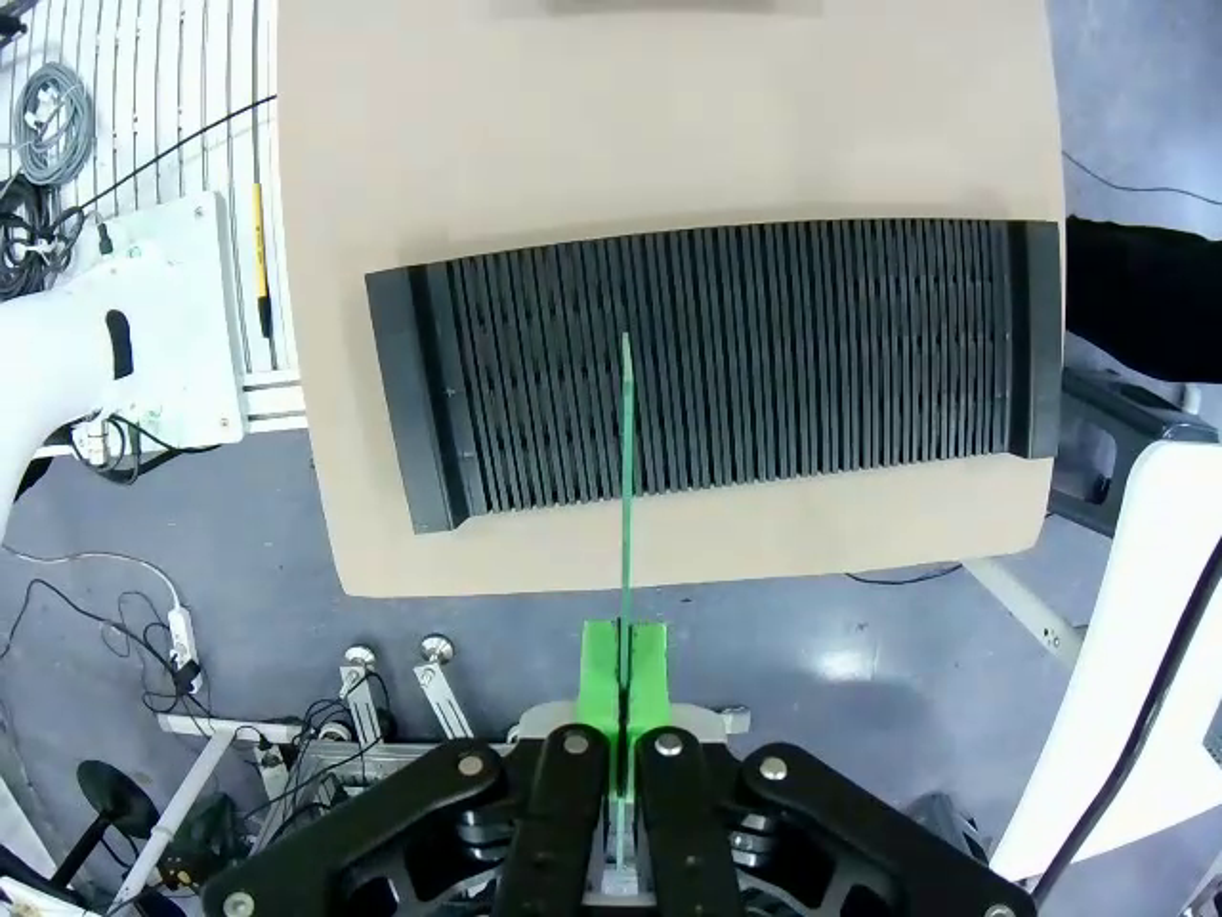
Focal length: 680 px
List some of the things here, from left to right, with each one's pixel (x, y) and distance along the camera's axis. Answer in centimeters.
black round stand: [119, 803], 170.9 cm
white power strip: [184, 646], 152.0 cm
black slotted rack: [762, 352], 44.7 cm

